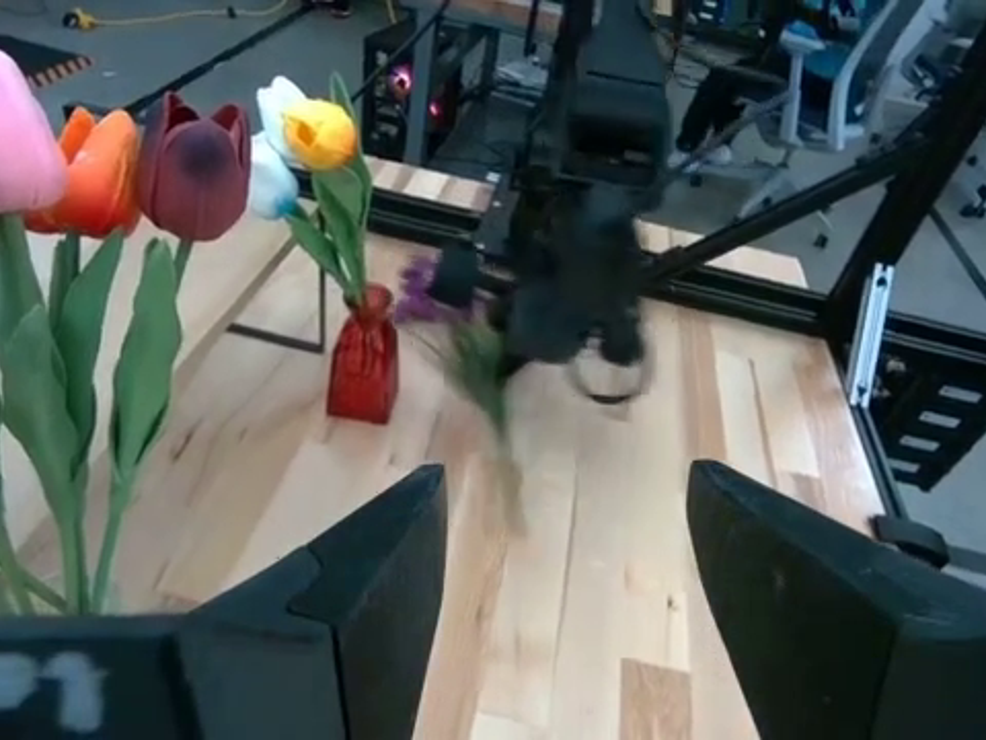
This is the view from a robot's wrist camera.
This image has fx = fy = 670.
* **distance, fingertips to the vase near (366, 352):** 43 cm
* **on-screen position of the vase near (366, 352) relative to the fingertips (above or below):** above
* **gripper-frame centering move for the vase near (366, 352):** left 13 cm, then down 11 cm
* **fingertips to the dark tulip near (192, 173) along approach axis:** 13 cm
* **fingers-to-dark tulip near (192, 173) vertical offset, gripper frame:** up 4 cm
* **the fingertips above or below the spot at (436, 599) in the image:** above
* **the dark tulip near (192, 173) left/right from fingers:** left 12 cm
